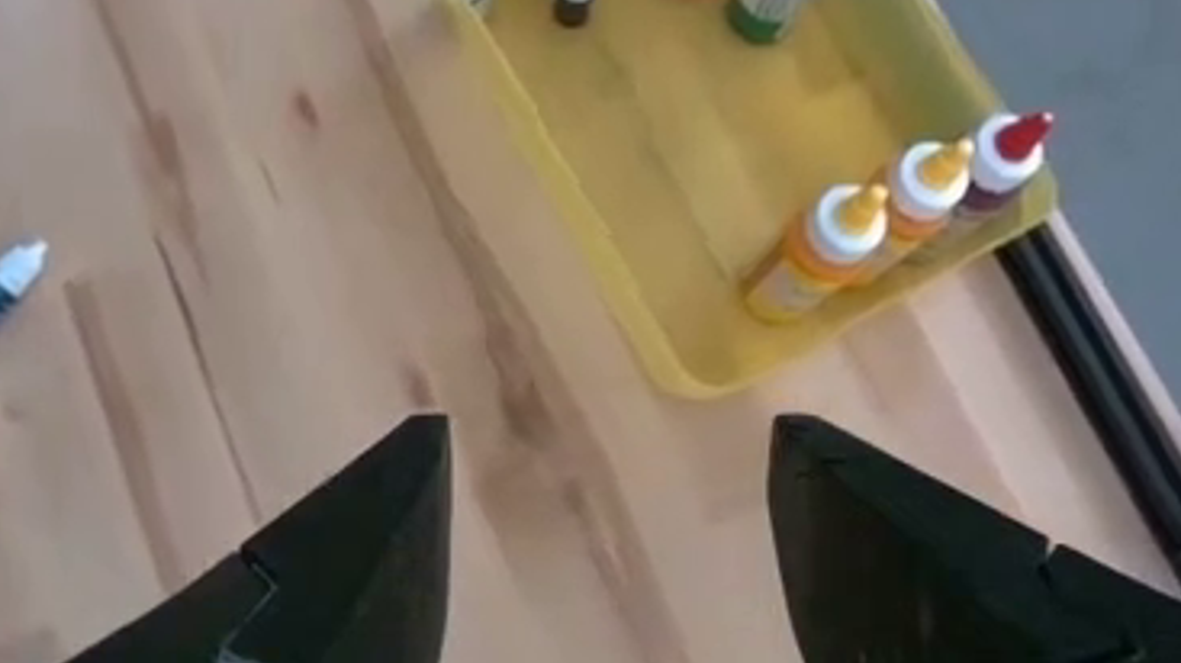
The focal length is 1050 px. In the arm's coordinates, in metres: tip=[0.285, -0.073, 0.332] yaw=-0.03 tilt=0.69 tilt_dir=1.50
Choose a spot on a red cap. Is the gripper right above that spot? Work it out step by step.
Red cap: pixel (1021, 136)
Going straight down, the gripper lands at: (530, 603)
Offset right in the image ≈ 0.185 m
Offset up in the image ≈ 0.168 m
Image right, in the arm's axes = (cos(yaw), sin(yaw)) = (cos(-0.03), sin(-0.03)) = (1.000, -0.030)
Image up, in the arm's axes = (-sin(yaw), cos(yaw)) = (0.030, 1.000)
Move = offset right × image right + offset up × image up = 0.185 × (1.000, -0.030) + 0.168 × (0.030, 1.000) = (0.190, 0.162) m
New position = tip + move = (0.285, -0.073) + (0.190, 0.162) = (0.475, 0.089) m
Length of the move = √(0.190² + 0.162²) = 0.250 m
Lined up (within 0.02 m)? 0.250 ≥ 0.02, so no
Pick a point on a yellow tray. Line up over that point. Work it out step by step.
Yellow tray: pixel (690, 127)
Going straight down, the gripper lands at: (530, 603)
Offset right in the image ≈ 0.076 m
Offset up in the image ≈ 0.220 m
Image right, in the arm's axes = (cos(yaw), sin(yaw)) = (cos(-0.03), sin(-0.03)) = (1.000, -0.030)
Image up, in the arm's axes = (-sin(yaw), cos(yaw)) = (0.030, 1.000)
Move = offset right × image right + offset up × image up = 0.076 × (1.000, -0.030) + 0.220 × (0.030, 1.000) = (0.083, 0.218) m
New position = tip + move = (0.285, -0.073) + (0.083, 0.218) = (0.368, 0.145) m
Length of the move = √(0.083² + 0.218²) = 0.233 m
Lined up before the move (within 0.02 m)? 0.233 ≥ 0.02, so no
